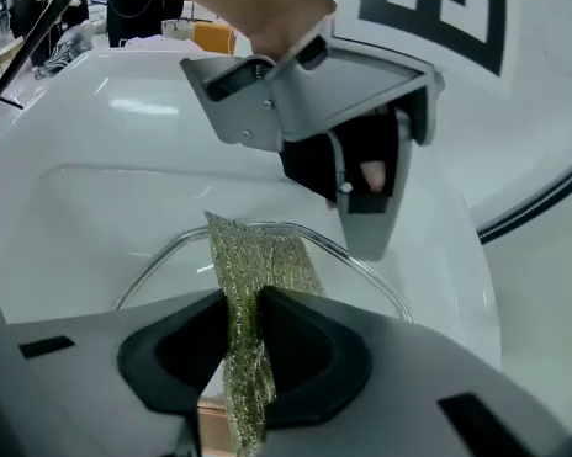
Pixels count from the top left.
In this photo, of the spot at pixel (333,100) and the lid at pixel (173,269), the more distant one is the lid at pixel (173,269).
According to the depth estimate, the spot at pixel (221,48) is 100.7 cm from the camera.
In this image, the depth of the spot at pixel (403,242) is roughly 19.4 cm.
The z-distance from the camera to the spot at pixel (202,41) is 92.4 cm.
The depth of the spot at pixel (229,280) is 8.3 cm.
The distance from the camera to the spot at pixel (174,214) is 16.2 cm.
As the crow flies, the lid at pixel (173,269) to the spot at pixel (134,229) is 5.7 cm.
